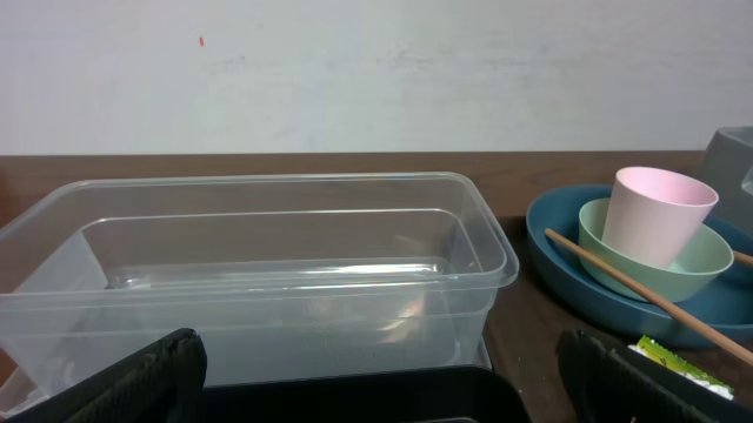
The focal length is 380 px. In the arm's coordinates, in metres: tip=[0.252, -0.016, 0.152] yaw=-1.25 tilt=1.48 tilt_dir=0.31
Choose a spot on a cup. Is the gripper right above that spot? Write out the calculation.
Cup: pixel (661, 212)
Where the gripper would land: below the image
Offset right in the image ≈ 0.232 m
Offset up in the image ≈ 0.197 m
Image right, in the arm's axes = (cos(yaw), sin(yaw)) = (cos(-1.25), sin(-1.25)) = (0.315, -0.949)
Image up, in the arm's axes = (-sin(yaw), cos(yaw)) = (0.949, 0.315)
Move = offset right × image right + offset up × image up = 0.232 × (0.315, -0.949) + 0.197 × (0.949, 0.315) = (0.260, -0.158) m
New position = tip + move = (0.252, -0.016) + (0.260, -0.158) = (0.512, -0.174) m
Distance to move = √(0.260² + (-0.158)²) = 0.304 m
Lined up (within 0.02 m)? 0.304 ≥ 0.02, so no
